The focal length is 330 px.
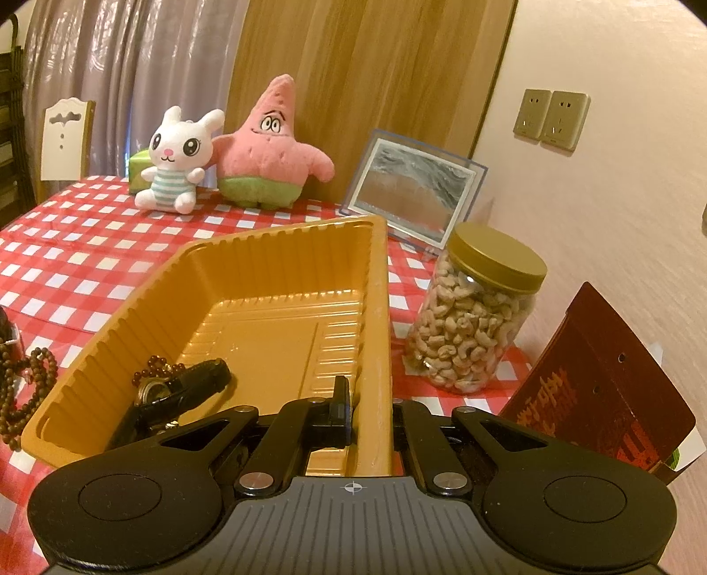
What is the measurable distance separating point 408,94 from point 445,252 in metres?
0.422

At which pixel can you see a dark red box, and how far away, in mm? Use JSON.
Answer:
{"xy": [606, 385], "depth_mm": 115}

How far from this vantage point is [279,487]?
2.12 inches

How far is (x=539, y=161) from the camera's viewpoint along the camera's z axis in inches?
15.02

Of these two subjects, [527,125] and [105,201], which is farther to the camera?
[105,201]

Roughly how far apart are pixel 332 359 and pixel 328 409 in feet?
0.389

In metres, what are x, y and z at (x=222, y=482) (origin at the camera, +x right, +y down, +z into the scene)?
(-0.028, 0.038, 0.060)

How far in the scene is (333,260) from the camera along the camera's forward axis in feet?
0.904

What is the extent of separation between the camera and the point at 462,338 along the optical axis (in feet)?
0.886

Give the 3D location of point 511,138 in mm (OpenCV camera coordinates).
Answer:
(262, -278, 453)

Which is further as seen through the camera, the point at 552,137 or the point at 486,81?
the point at 486,81

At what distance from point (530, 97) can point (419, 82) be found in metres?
0.217

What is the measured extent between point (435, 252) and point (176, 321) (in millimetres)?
410

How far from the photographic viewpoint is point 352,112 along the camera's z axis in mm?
543

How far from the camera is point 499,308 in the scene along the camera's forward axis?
25.3cm

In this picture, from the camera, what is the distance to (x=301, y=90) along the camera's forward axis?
0.513m

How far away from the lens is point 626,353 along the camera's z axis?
10.7cm
